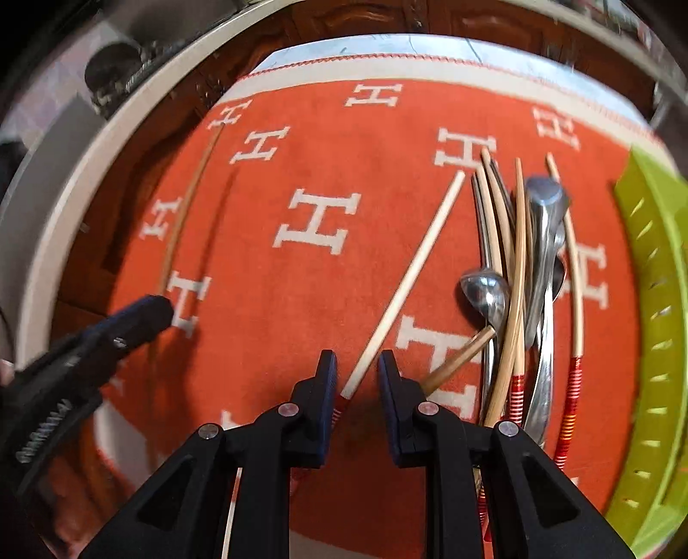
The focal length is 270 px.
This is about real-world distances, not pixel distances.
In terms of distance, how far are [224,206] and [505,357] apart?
0.690ft

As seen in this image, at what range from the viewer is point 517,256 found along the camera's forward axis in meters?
0.116

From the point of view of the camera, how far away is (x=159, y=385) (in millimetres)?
147

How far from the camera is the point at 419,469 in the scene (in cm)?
10.6

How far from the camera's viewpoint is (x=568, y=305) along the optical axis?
0.113m

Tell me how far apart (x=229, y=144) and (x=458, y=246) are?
0.227m

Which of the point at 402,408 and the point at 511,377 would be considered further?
the point at 511,377

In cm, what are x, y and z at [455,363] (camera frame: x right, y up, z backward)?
(4.7, -3.2, -11.6)

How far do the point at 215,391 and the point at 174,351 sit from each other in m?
0.047

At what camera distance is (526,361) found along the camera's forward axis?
4.33 inches

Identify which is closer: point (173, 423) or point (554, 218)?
point (554, 218)

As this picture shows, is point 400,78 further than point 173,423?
Yes

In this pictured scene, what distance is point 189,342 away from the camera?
0.150 meters

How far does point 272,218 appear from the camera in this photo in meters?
0.164

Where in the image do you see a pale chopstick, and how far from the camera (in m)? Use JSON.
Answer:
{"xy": [413, 275], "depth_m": 0.135}

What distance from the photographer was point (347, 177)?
0.162 m

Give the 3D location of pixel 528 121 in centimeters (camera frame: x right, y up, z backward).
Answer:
(14.8, 14.9, -15.3)

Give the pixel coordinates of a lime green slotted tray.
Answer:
(653,258)

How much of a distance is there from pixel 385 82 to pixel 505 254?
0.201m
